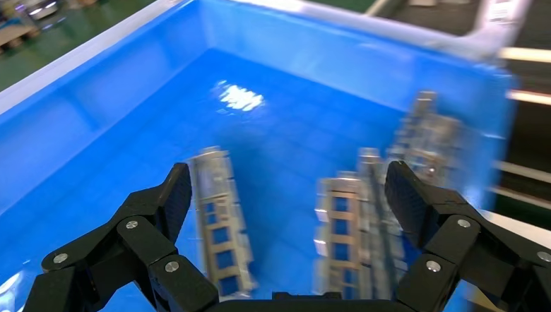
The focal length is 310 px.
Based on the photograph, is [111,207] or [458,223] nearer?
[458,223]

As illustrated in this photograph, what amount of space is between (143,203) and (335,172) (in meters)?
0.201

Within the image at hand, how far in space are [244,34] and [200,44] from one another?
0.232ft

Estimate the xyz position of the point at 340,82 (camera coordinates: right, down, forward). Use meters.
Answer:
(0.076, -0.086, 0.362)

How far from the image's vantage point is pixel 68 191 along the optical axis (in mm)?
298

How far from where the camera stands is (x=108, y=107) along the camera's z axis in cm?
34.5

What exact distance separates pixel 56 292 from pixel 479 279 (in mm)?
129

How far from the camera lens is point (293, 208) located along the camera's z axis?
0.268m

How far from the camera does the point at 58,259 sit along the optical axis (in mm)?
91

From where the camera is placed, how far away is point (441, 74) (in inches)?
11.69

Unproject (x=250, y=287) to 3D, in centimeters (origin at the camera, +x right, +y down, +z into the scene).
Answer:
(-1.8, 9.4, 21.9)

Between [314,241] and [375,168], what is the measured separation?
7.8cm

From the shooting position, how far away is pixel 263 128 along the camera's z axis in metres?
0.333

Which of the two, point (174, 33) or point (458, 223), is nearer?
point (458, 223)

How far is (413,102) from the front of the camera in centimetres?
32.5

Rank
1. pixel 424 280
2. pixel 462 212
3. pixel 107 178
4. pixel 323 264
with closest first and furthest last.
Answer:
pixel 424 280 < pixel 462 212 < pixel 323 264 < pixel 107 178

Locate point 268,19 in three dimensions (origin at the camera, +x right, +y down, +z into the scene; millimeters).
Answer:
(-8, -165, 370)

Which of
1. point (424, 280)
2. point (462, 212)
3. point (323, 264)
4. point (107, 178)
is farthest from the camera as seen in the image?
point (107, 178)

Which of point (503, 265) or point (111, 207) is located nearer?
point (503, 265)

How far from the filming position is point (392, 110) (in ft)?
1.105

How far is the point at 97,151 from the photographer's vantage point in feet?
1.086

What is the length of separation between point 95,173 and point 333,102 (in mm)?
266

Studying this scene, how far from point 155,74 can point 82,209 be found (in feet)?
0.608
